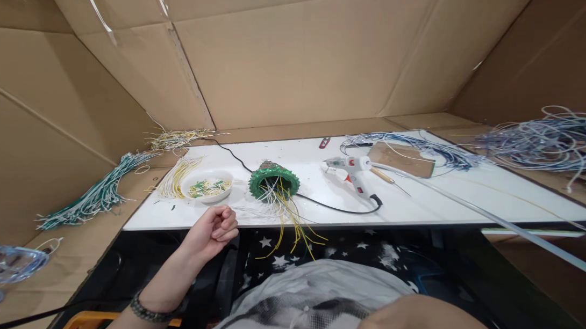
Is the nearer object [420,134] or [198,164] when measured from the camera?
[198,164]

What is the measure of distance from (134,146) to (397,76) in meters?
0.98

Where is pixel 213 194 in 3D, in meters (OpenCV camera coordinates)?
(-0.172, 0.087, 0.339)

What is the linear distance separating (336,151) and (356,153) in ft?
0.17

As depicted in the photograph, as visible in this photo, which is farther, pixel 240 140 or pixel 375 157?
pixel 240 140

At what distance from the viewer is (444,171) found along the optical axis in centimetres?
46.0

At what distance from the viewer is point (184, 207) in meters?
0.33

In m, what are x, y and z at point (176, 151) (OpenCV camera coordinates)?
(-0.417, -0.061, 0.541)

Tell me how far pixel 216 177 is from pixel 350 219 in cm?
31.0

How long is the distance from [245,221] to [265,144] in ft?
1.24

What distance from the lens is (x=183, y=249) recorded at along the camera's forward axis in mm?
214

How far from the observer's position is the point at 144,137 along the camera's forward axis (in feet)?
1.84

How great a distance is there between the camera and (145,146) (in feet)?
1.80

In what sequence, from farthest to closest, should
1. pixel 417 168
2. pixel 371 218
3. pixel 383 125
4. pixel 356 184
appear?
1. pixel 383 125
2. pixel 417 168
3. pixel 356 184
4. pixel 371 218

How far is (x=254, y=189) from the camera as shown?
12.79 inches

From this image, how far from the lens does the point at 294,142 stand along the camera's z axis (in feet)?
2.00

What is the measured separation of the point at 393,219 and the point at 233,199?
30.9cm

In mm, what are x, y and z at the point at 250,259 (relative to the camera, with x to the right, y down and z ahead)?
(-108, 323, 405)

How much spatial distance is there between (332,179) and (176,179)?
1.322 ft

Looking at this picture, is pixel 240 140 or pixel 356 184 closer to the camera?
pixel 356 184

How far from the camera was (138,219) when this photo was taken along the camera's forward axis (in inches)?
11.76

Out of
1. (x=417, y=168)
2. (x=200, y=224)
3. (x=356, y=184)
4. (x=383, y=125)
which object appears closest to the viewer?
(x=200, y=224)

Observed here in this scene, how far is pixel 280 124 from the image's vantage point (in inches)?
30.21
